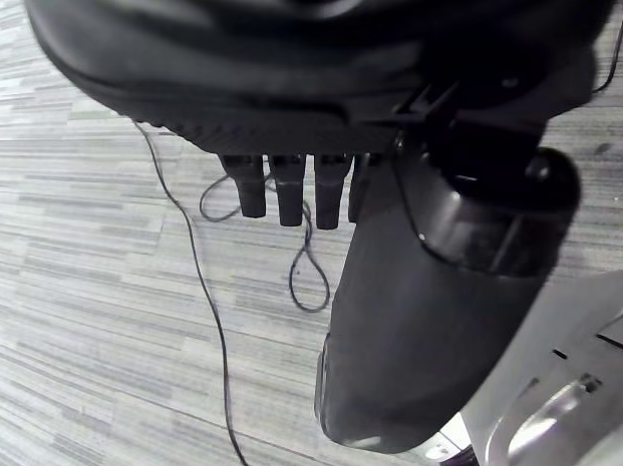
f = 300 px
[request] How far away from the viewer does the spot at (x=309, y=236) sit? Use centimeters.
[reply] Approximately 64.9 cm.
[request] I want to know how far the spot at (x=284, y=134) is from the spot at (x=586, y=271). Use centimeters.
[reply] My estimate is 57.9 cm.
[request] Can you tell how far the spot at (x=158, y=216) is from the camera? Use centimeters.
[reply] About 80.0 cm from the camera.
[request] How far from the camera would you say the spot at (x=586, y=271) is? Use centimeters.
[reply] 44.9 cm from the camera.
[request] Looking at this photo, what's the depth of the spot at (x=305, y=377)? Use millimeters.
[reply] The depth is 587 mm.
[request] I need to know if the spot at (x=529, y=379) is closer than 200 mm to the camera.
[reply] yes
